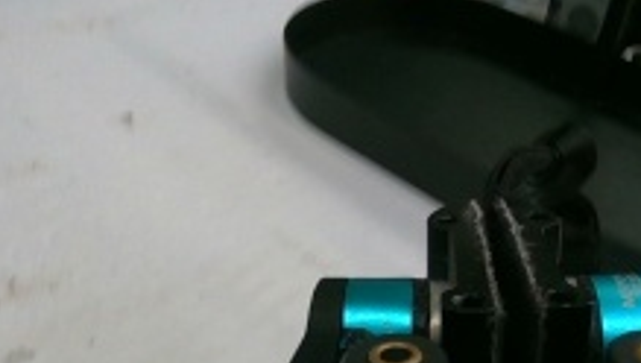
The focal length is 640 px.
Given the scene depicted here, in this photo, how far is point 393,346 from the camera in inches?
2.76

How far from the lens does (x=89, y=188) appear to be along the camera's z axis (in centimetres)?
28.4

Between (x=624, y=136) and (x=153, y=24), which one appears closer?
(x=624, y=136)

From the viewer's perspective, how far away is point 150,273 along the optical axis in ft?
0.799

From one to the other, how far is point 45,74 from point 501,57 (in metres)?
0.256

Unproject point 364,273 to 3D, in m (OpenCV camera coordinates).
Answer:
(0.017, 0.036, 0.244)

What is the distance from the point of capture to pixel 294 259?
25.1 centimetres

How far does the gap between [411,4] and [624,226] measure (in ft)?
0.674

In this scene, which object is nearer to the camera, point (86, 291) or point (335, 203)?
point (86, 291)

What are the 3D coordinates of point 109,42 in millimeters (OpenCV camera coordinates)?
(-119, -79, 398)

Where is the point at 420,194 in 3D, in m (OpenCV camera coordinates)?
(0.045, 0.006, 0.284)

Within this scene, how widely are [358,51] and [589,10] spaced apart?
1.233m

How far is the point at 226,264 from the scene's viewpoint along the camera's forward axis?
0.812 ft

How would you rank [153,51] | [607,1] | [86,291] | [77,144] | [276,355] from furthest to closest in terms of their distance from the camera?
[607,1] → [153,51] → [77,144] → [86,291] → [276,355]

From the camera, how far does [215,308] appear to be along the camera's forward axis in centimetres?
22.9

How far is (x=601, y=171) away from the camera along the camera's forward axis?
302mm

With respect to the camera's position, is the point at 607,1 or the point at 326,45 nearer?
the point at 326,45

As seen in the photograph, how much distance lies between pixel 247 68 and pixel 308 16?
0.152 ft

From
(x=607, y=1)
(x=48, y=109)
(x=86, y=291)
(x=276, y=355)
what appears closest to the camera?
(x=276, y=355)

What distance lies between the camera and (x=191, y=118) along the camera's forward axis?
1.092 feet

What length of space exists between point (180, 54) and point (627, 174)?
0.258 metres

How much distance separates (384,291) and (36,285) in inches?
7.32

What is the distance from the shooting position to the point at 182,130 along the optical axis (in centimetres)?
32.3
